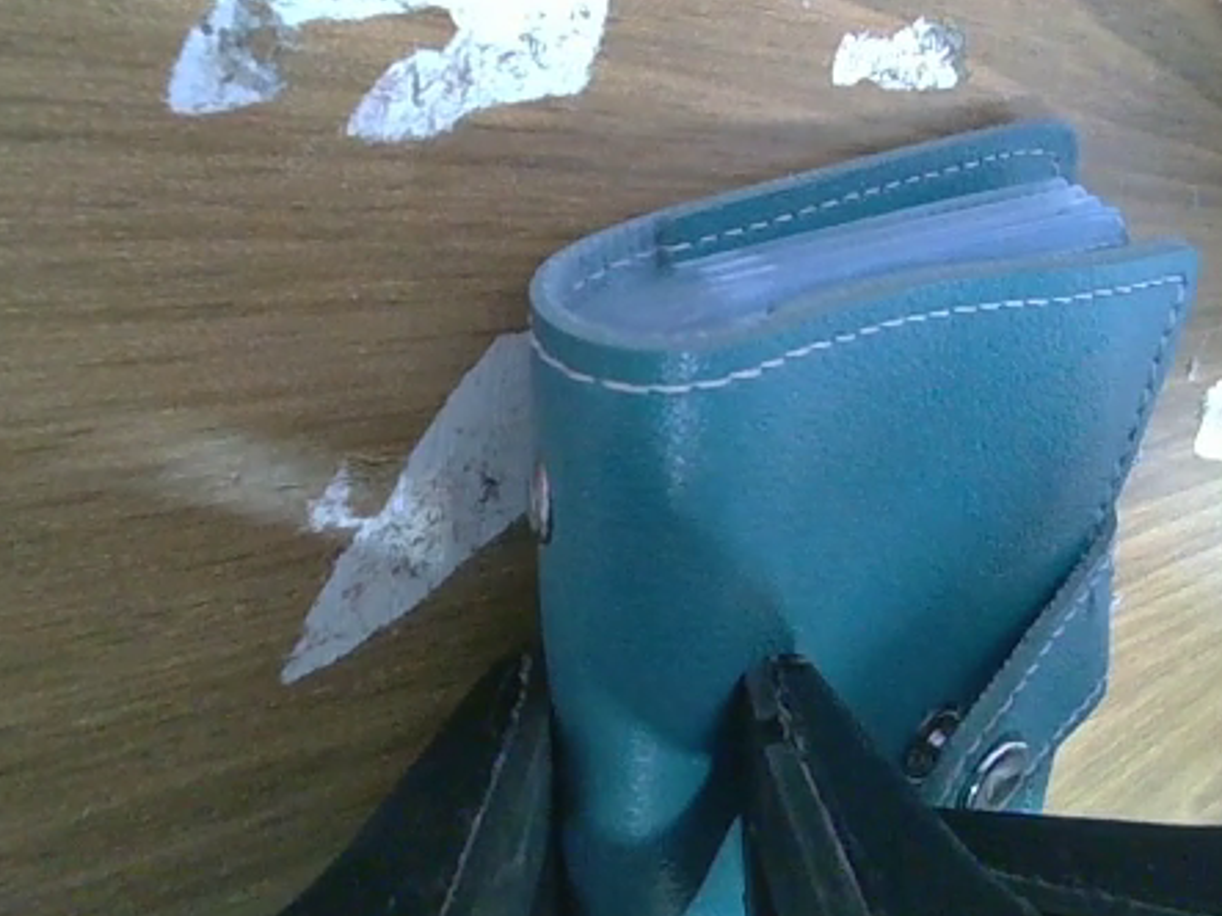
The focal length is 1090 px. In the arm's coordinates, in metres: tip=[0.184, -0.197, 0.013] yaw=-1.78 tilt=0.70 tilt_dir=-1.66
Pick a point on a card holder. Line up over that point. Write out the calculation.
Card holder: pixel (862, 481)
Spot straight below the gripper: (650, 722)
Offset right in the image ≈ 0.012 m
Offset up in the image ≈ 0.024 m
Image right, in the arm's axes = (cos(yaw), sin(yaw)) = (cos(-1.78), sin(-1.78)) = (-0.208, -0.978)
Image up, in the arm's axes = (-sin(yaw), cos(yaw)) = (0.978, -0.208)
Move = offset right · image right + offset up · image up = 0.012 · (-0.208, -0.978) + 0.024 · (0.978, -0.208) = (0.021, -0.017) m
Goal = tip + move = (0.184, -0.197) + (0.021, -0.017) = (0.205, -0.214) m
Length of the move = √(0.021² + (-0.017)²) = 0.027 m
Lined up before moving (within 0.02 m)? 0.027 ≥ 0.02, so no
